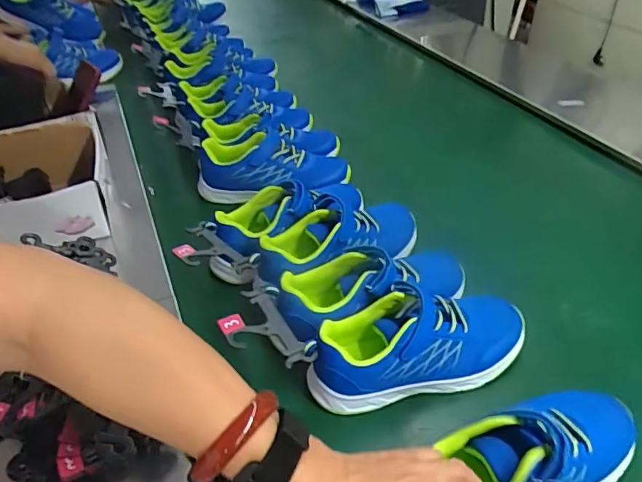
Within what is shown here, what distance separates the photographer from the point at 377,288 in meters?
0.541

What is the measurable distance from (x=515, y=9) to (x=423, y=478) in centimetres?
219.7

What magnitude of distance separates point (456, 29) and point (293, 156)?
1079mm

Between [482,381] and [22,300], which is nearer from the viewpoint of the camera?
[22,300]

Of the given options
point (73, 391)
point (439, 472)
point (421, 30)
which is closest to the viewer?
point (73, 391)

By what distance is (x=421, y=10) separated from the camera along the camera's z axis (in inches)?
61.14

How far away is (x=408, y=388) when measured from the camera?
20.26 inches

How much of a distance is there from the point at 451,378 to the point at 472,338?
0.048 meters

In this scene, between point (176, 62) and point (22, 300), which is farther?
point (176, 62)

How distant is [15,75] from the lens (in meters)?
0.942

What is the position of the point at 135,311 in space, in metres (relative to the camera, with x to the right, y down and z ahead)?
(-0.110, 0.042, 0.303)

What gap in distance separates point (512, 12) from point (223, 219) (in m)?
1.966

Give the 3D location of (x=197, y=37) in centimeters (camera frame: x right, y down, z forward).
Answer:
(-29.3, -48.3, 121.0)

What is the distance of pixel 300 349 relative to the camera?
0.488 m

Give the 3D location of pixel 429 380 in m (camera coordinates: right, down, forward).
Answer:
(0.110, 0.141, 0.514)

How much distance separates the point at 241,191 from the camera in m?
0.794

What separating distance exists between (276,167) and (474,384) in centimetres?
43.0

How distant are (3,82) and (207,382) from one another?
89.0 centimetres

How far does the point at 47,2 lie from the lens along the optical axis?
4.042 ft

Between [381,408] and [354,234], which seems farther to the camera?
[354,234]

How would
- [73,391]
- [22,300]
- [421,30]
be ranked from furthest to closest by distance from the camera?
[421,30] → [73,391] → [22,300]

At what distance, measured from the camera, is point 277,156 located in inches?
31.27

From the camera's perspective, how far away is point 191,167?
89.3cm
